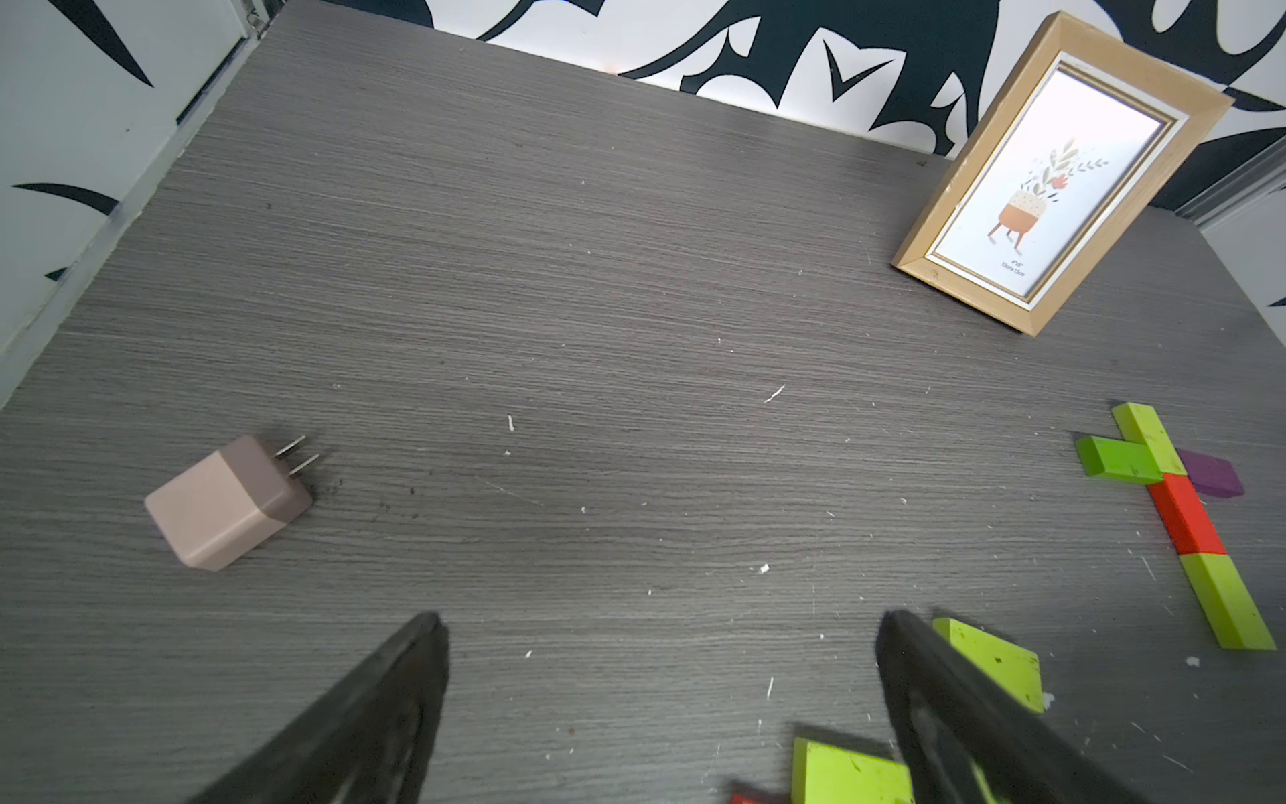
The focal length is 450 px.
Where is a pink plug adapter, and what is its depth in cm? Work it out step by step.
Location: (238, 495)
Edges: (212, 453), (268, 536)
Apparent size = sqrt((268 - 212)**2 + (536 - 453)**2) = 100 px
Real size ~ 4.5 cm
Distance = focal length * real size / apparent size = 450 * 4.5 / 100 = 20.2 cm
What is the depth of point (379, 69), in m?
0.40
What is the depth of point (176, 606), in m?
0.20
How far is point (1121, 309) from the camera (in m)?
0.47
